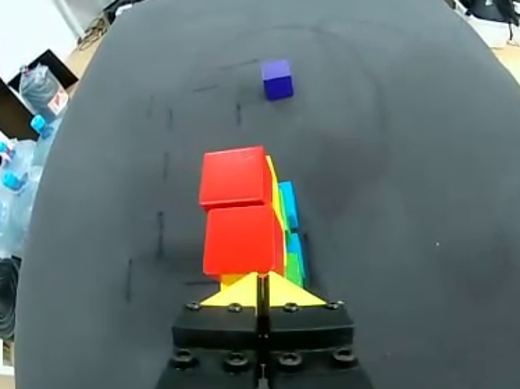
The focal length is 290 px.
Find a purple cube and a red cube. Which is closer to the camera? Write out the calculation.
Purple cube: at (277, 71), depth ≈ 30.4 cm
Red cube: at (237, 179), depth ≈ 13.5 cm
Depths: 13.5 < 30.4
Closer: red cube
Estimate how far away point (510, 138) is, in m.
0.239
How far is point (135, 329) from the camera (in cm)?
21.0
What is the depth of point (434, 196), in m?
0.228
